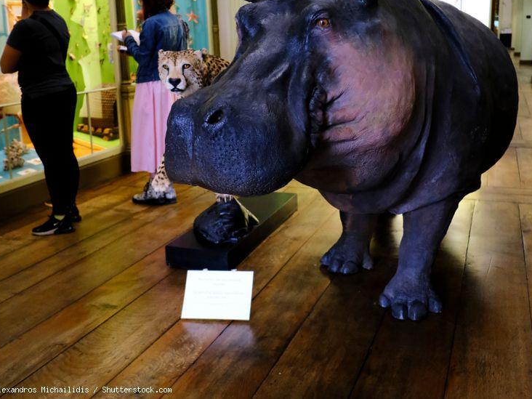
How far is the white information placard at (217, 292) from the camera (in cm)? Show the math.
Endpoints: (183, 295), (252, 295)
Physical size ≈ 24.7 cm
Size in the image = 252 - 183 = 69 px
Focal length ≈ 590 px
Depth = focal length * physical size / size in the image = 590 * 24.7 / 69 = 211.2 cm
